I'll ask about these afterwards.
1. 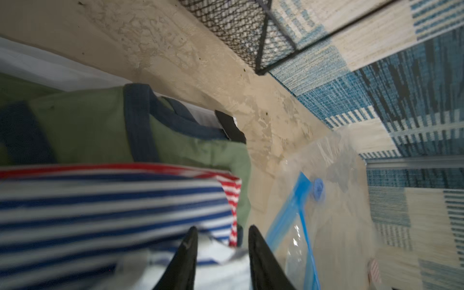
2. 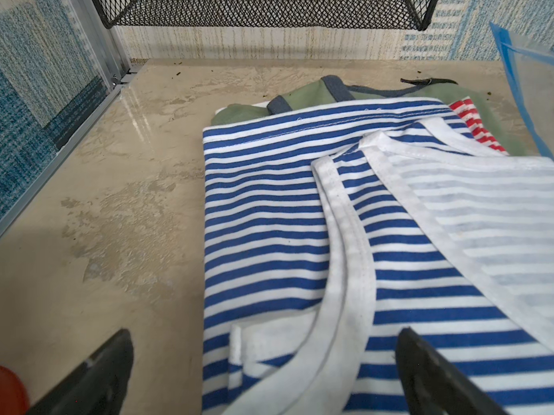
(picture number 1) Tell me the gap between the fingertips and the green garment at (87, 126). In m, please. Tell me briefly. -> 0.114m from the fingertips.
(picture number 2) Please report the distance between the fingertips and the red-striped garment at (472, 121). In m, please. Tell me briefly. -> Roughly 0.219m.
